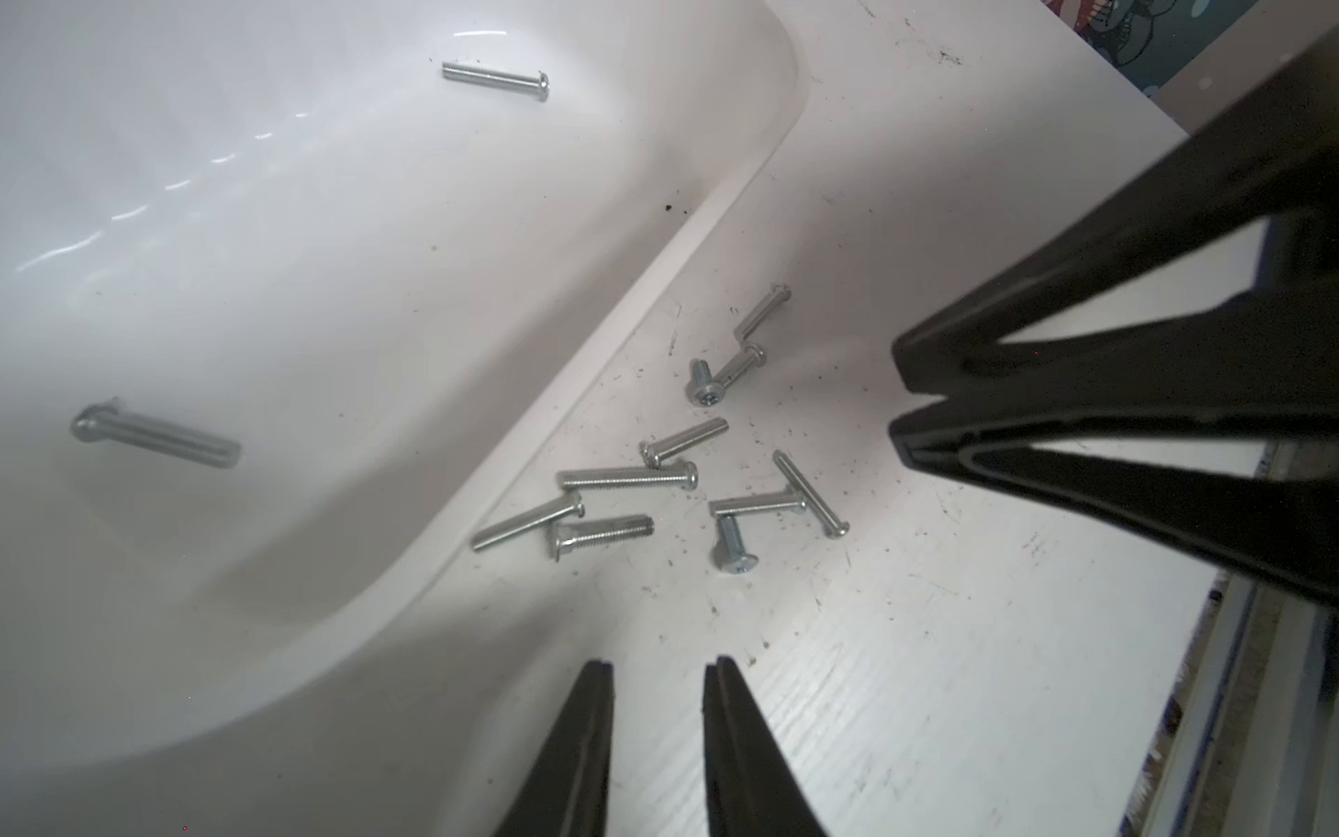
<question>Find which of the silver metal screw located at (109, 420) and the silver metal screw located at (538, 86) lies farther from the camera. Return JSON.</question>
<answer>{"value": "silver metal screw located at (538, 86)"}</answer>
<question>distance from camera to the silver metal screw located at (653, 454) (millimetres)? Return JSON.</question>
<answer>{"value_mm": 157}</answer>
